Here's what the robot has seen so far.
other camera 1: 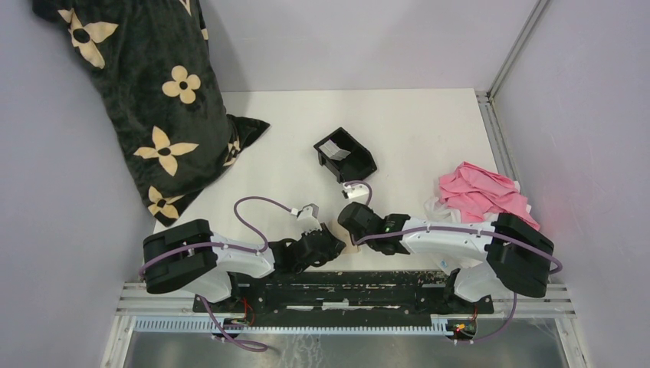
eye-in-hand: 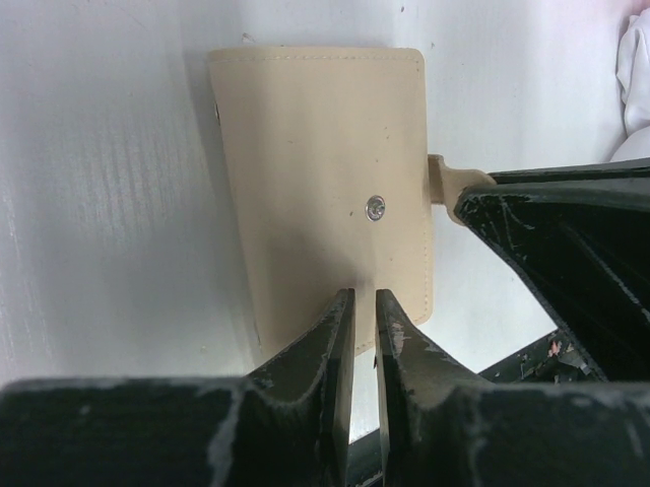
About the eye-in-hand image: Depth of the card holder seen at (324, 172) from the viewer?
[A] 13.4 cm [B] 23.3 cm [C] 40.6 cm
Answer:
[A]
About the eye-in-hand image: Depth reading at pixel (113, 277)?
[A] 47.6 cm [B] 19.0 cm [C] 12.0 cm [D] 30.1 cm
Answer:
[C]
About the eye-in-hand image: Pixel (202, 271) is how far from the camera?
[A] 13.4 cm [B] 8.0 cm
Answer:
[A]
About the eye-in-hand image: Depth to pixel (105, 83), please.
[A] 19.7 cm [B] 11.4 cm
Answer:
[B]
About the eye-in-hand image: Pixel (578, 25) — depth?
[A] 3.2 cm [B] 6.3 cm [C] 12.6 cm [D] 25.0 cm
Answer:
[D]
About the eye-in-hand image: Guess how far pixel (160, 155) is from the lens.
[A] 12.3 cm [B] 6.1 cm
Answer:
[A]
